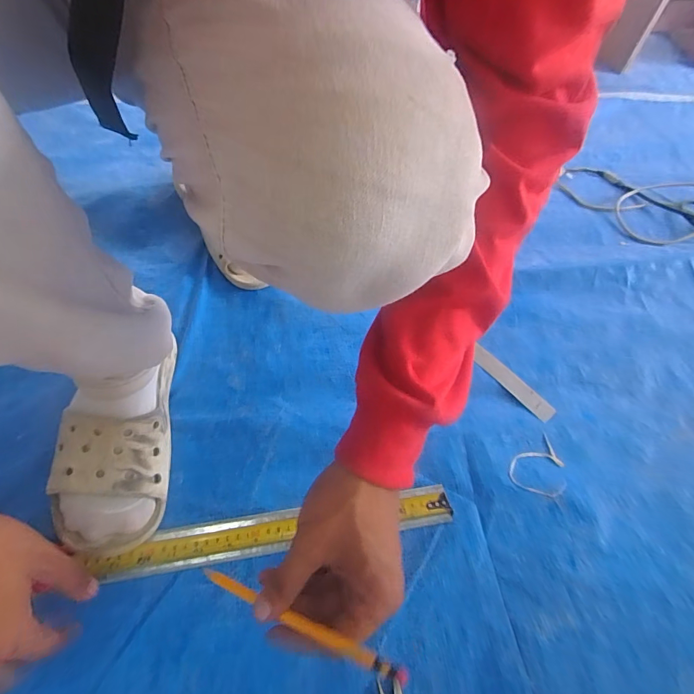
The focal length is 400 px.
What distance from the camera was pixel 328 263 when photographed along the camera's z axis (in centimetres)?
16.3

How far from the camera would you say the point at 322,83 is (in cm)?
14.5

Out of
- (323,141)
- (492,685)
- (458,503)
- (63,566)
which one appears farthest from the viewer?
(458,503)

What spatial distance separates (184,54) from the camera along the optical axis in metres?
0.181

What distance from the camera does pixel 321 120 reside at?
0.468ft

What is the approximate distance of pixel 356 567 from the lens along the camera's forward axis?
0.781 ft

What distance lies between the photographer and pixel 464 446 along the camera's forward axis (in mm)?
469

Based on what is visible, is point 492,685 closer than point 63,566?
No

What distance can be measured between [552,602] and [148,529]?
394 mm

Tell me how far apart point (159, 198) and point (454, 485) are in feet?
1.983

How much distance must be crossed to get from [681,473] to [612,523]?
4.42 inches

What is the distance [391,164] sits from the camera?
14.6cm

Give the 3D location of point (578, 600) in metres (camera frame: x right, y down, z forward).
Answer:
(0.220, 0.242, 0.394)

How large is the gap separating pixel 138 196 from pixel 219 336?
0.300 meters

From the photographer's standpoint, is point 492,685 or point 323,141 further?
point 492,685

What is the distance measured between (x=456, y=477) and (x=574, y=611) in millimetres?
153

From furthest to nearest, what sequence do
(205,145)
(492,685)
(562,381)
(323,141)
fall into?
(562,381), (492,685), (205,145), (323,141)

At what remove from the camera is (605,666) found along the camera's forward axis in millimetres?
367

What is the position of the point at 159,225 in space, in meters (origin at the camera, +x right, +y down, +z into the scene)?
(-0.295, -0.191, 0.611)

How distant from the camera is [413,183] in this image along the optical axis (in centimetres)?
15.3

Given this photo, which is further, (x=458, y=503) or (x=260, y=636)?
(x=458, y=503)

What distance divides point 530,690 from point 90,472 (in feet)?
1.449

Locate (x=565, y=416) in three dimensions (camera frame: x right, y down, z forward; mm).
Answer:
(266, 85, 503)
